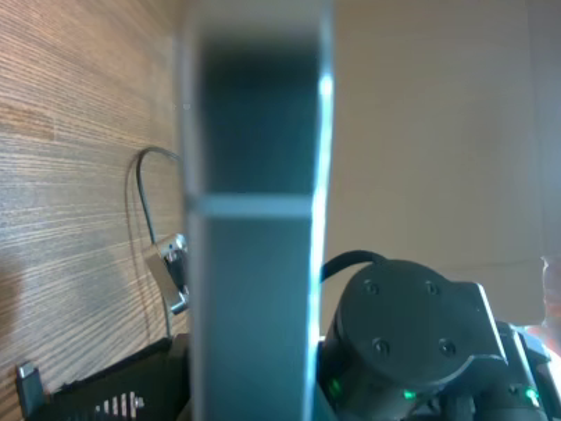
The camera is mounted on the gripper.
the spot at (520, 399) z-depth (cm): 24.0
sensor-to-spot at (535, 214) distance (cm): 99.9
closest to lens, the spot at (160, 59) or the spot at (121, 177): spot at (121, 177)
